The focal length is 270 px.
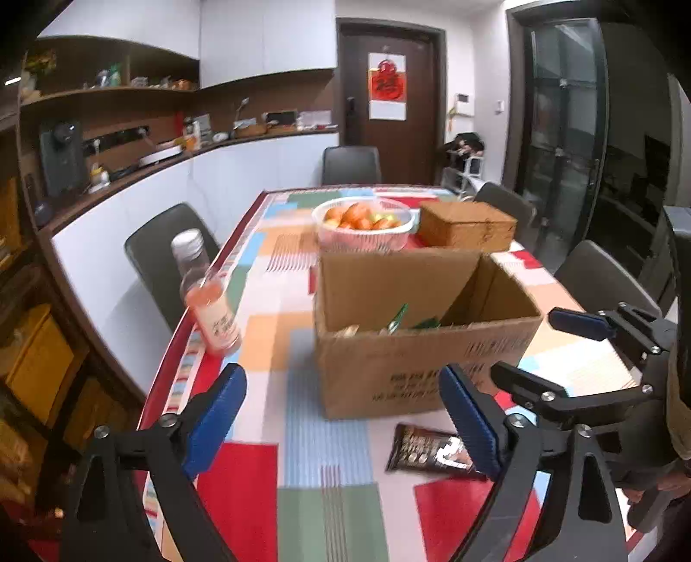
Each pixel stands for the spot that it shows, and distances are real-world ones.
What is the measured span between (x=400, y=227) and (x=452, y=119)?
2091 mm

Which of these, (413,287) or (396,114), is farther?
(396,114)

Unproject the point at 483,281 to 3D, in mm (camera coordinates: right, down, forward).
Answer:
(198, -17, 336)

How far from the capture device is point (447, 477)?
0.751ft

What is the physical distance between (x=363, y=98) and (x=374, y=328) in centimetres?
231.6

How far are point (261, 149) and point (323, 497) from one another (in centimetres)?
203.5

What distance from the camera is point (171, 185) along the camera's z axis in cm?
106.8

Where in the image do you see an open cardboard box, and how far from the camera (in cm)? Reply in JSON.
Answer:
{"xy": [415, 359], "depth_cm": 22.7}

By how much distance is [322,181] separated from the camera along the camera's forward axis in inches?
63.84

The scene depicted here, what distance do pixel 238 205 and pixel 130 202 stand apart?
1.210 metres

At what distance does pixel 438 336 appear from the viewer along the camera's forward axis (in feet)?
0.691

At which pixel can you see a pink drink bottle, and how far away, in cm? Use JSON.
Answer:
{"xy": [207, 294], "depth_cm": 32.5}

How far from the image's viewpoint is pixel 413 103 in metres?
1.919

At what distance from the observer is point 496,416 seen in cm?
7.1

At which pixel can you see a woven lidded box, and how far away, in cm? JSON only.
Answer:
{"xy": [467, 225], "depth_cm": 56.4}

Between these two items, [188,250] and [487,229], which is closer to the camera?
[188,250]

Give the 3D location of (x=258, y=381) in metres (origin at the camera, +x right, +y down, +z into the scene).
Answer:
(-0.119, 0.123, 0.347)

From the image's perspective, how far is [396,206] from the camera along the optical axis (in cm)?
71.2

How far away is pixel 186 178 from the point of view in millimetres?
1212

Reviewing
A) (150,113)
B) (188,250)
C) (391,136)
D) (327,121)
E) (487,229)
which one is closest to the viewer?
(188,250)

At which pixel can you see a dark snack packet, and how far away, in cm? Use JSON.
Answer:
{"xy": [426, 450], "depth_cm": 24.7}
